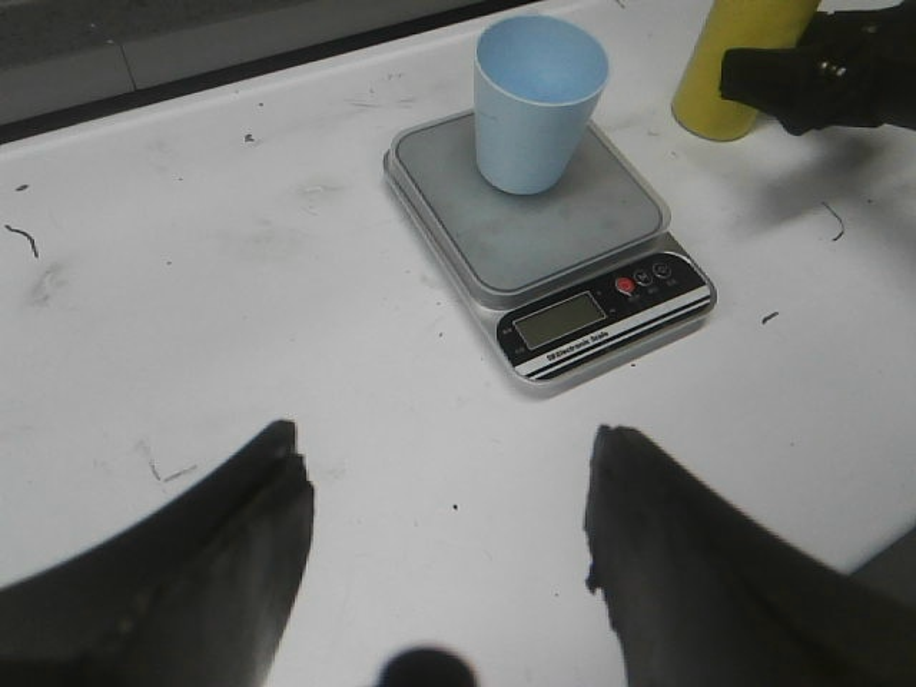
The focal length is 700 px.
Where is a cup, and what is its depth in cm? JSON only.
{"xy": [541, 70], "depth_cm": 42.8}
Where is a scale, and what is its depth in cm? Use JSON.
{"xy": [577, 282], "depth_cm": 42.7}
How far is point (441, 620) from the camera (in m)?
0.337
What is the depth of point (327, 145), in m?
0.506
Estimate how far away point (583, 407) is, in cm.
40.7
